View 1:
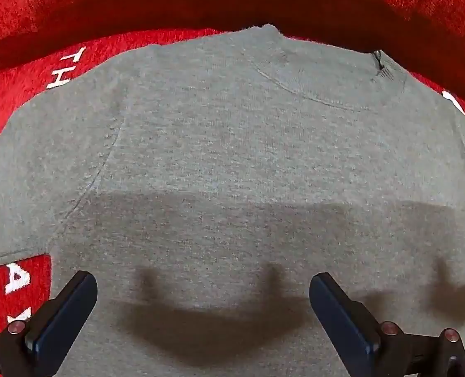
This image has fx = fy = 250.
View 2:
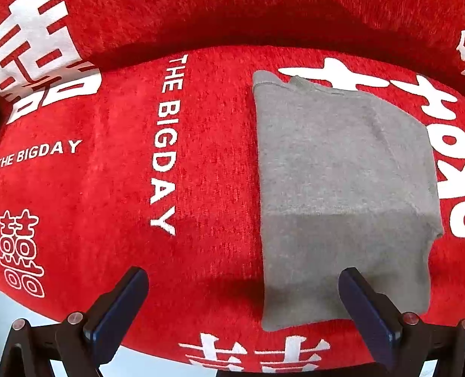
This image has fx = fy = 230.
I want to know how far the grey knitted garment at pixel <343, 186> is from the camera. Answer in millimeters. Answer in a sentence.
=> I'd say 217 mm.
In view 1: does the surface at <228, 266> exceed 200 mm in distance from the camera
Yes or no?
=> No.
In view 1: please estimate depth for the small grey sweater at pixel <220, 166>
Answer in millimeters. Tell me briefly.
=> 136 mm or so.
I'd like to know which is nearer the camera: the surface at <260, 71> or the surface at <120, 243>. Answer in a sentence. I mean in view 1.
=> The nearer one is the surface at <120, 243>.
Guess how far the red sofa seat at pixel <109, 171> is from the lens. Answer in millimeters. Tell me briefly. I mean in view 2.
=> About 323 mm.
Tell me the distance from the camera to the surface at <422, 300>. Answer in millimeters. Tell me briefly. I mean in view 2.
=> 177 mm.
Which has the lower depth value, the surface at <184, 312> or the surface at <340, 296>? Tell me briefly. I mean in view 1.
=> Closer: the surface at <340, 296>
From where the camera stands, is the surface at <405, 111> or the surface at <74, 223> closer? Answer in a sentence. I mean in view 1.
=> It looks like the surface at <74, 223> is nearer.
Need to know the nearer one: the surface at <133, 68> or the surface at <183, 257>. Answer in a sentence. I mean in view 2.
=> That would be the surface at <183, 257>.
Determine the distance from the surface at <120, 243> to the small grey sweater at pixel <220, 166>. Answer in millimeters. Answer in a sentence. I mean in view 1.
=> It's about 67 mm.
